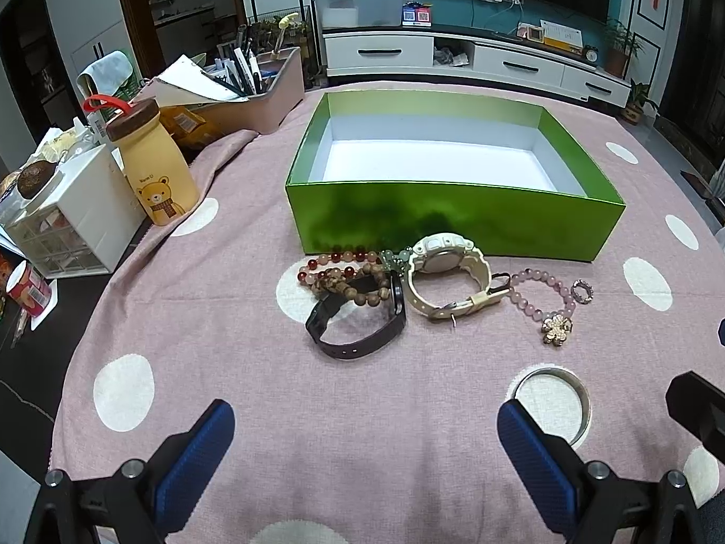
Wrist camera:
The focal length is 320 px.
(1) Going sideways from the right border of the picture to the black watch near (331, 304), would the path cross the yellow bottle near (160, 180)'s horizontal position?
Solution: no
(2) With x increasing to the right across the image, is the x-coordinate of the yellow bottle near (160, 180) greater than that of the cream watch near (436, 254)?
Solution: no
